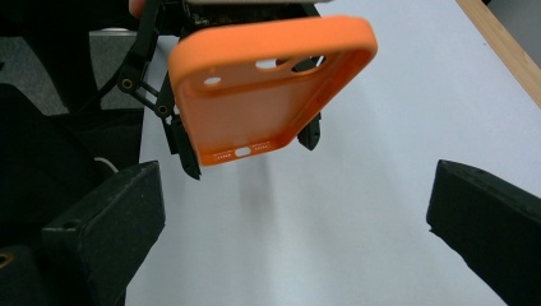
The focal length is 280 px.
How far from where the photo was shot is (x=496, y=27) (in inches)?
19.70

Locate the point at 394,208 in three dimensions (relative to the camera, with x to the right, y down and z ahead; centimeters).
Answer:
(12.2, 5.5, 27.1)

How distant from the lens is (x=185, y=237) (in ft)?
0.766

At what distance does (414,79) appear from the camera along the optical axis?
0.371 m

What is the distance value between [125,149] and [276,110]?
0.310 m

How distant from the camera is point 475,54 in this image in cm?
41.8

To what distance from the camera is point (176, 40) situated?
0.355 m

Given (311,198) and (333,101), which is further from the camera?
(333,101)

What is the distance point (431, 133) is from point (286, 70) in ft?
0.922

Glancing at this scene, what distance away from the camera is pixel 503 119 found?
1.157ft

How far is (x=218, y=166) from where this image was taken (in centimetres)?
27.0

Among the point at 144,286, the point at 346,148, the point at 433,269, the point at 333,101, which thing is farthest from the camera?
the point at 333,101

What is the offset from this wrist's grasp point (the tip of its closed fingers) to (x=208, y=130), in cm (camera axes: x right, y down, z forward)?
(-4.5, -1.9, 5.0)

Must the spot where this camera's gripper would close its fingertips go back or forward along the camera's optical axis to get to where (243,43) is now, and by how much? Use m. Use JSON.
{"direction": "back", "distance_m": 0.031}

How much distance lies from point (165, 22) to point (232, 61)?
9.7cm

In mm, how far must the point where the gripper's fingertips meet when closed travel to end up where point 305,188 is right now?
162

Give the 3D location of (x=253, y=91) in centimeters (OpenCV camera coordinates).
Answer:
(-0.8, -2.8, 12.6)

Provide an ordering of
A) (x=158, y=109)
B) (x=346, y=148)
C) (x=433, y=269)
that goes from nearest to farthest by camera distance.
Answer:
(x=158, y=109), (x=433, y=269), (x=346, y=148)

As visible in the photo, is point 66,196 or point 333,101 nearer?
point 66,196

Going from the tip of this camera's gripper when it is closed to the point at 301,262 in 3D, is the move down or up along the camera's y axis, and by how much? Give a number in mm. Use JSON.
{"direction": "down", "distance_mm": 86}

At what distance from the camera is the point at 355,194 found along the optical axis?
273 mm

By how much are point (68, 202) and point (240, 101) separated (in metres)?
0.232

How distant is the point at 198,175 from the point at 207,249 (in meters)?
0.088

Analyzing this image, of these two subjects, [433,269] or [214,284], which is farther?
[433,269]

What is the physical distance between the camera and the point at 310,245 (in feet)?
0.797

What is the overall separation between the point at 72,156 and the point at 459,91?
1.566 ft

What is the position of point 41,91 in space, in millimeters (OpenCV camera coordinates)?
(-831, -224, 1000)
